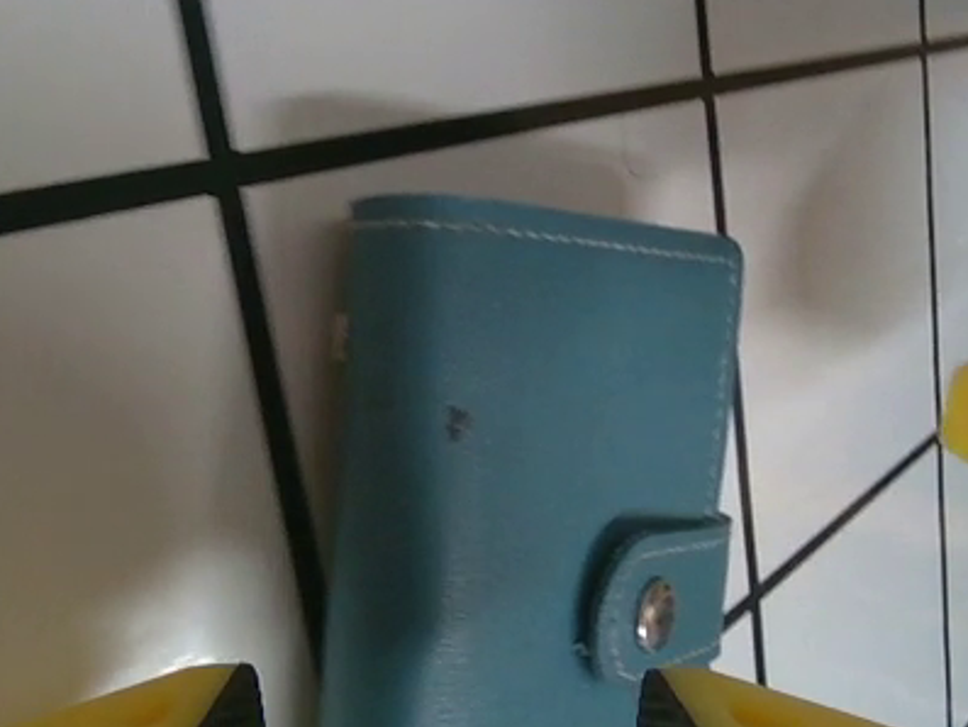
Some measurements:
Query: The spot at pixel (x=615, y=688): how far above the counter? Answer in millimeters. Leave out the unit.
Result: 20
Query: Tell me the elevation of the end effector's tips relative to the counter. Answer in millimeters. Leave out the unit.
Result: 29
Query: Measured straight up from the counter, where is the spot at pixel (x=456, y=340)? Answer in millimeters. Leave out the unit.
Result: 18
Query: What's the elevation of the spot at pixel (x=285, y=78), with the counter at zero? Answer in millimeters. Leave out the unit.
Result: 0
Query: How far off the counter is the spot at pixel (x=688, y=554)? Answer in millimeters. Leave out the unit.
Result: 21
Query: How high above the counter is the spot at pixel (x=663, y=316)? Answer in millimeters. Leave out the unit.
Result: 19
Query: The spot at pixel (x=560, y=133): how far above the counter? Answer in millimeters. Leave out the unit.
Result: 0
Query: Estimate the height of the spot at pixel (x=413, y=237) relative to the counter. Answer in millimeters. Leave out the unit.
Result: 16
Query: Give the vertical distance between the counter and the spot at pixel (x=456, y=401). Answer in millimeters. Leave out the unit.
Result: 19
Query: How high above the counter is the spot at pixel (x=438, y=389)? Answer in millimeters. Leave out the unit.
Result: 18
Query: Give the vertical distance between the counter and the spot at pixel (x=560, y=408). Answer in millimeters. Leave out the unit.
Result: 19
